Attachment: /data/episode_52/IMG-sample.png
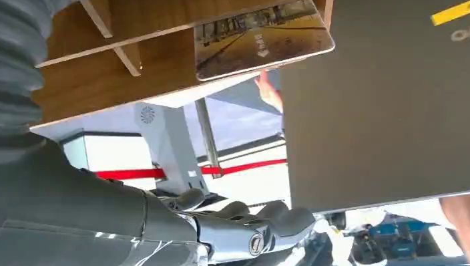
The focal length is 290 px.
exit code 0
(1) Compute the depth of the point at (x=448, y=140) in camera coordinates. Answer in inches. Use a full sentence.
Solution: From the lens, the point at (x=448, y=140) is about 7.8 inches away.
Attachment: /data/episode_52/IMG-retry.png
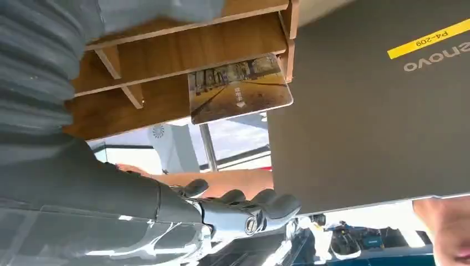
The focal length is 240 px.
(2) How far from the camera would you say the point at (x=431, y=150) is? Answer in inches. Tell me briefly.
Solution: The point at (x=431, y=150) sits 7.5 inches from the camera.
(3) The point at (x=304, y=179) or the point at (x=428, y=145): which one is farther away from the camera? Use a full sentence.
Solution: Of the point at (x=304, y=179) and the point at (x=428, y=145), the camera is farther from the point at (x=304, y=179).
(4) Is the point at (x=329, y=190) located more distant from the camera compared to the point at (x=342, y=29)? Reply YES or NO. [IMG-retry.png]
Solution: NO
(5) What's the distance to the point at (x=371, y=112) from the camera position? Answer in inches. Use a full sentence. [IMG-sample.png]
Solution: The point at (x=371, y=112) appears at a camera distance of 9.4 inches.
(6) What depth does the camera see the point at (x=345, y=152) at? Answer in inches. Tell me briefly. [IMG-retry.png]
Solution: The scene depth at the point at (x=345, y=152) is 9.0 inches.
